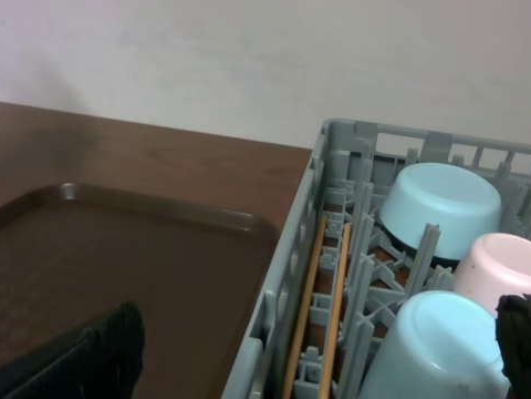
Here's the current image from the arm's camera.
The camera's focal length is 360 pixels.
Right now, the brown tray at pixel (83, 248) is 0.341 m from the gripper tips.
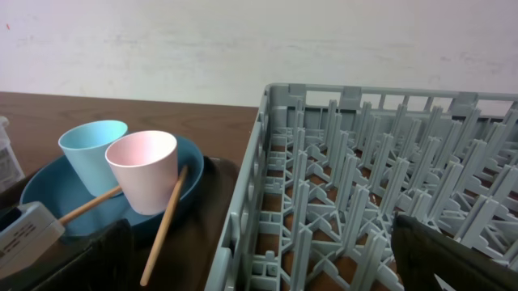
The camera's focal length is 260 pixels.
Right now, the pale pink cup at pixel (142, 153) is 0.274 m from the gripper tips.
